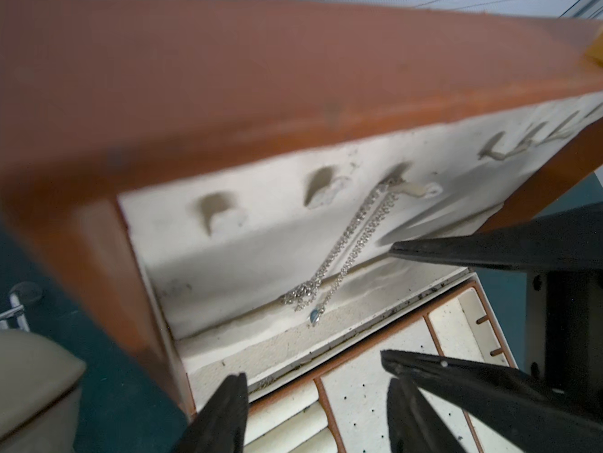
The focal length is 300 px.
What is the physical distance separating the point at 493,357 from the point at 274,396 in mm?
176

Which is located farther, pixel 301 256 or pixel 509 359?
pixel 509 359

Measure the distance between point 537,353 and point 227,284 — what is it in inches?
4.89

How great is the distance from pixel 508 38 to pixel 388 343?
0.181 metres

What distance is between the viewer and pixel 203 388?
16.3 cm

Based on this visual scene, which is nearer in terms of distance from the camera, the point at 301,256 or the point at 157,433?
the point at 301,256

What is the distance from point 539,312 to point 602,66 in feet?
0.308

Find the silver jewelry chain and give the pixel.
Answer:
(353, 245)

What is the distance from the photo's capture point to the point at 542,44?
61mm

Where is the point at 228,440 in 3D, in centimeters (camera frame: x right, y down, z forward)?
(-1.7, 4.7, 7.4)

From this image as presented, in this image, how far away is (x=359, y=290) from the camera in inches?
7.56

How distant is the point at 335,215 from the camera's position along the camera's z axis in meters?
0.096

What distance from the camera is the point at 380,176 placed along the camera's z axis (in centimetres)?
8.9

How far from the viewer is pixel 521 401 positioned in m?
0.099

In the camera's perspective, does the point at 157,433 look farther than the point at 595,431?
Yes

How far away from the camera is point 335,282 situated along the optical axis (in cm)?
15.6

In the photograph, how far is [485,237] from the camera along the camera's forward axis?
0.123 metres

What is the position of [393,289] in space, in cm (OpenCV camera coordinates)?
(6.7, 4.2, 21.6)
